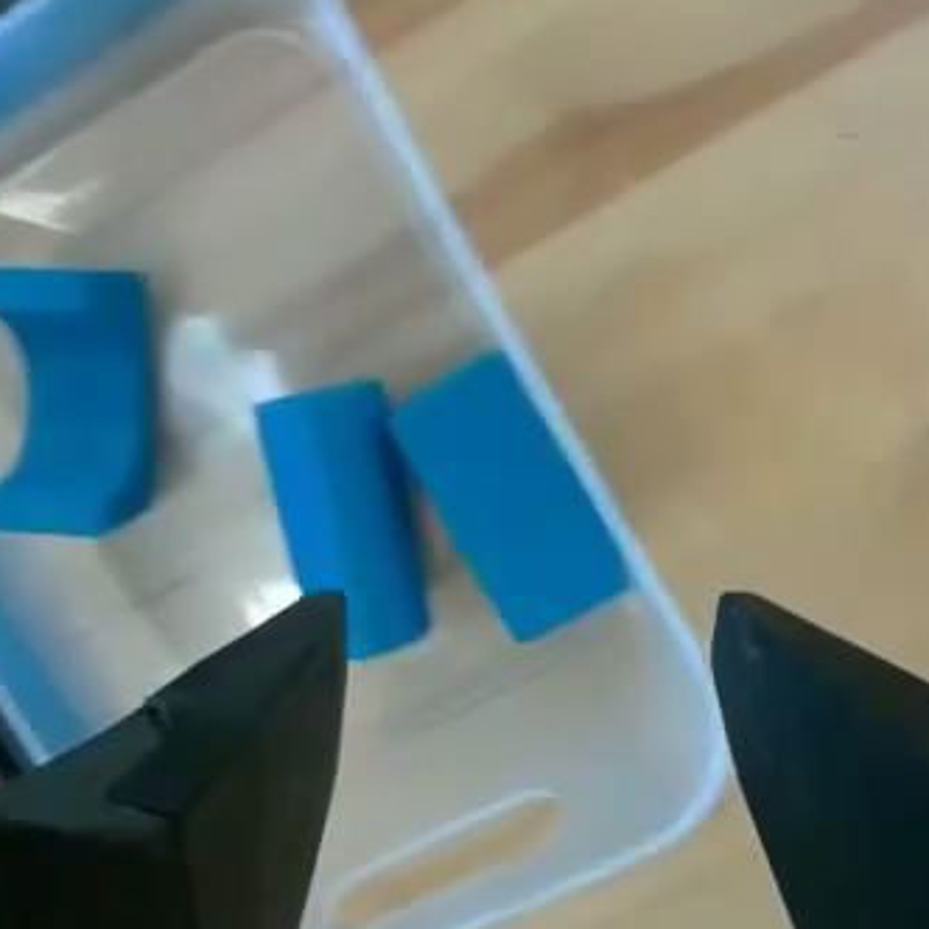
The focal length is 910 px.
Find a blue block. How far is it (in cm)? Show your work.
Location: (527, 530)
Edges: (441, 382), (576, 617)
Apparent size = √((576 - 441)² + (617 - 382)²) = 271 px
Physical size ≈ 6.1 cm
Distance from the camera = focal length · physical size / apparent size = 910 · 6.1 / 271 = 20.5 cm
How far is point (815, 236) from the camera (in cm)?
21.7
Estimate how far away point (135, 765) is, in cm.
6.5
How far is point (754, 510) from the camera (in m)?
0.231
